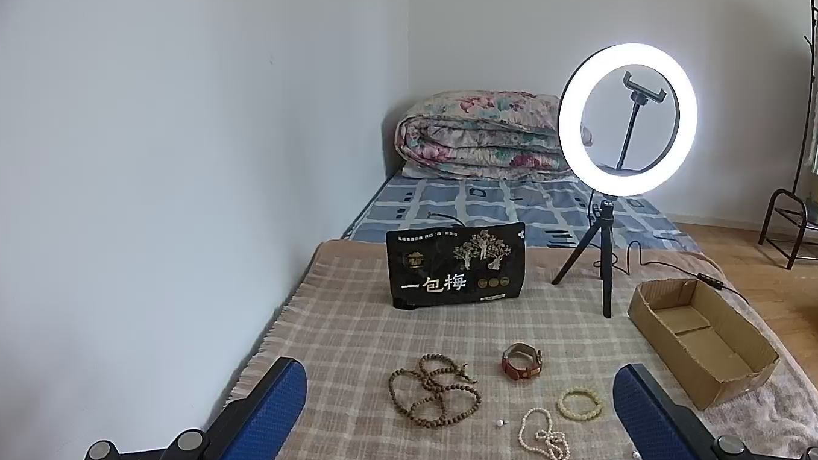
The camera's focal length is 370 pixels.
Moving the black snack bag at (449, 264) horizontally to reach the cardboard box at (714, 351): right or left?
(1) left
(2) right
2
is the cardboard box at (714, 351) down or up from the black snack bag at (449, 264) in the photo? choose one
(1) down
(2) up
1
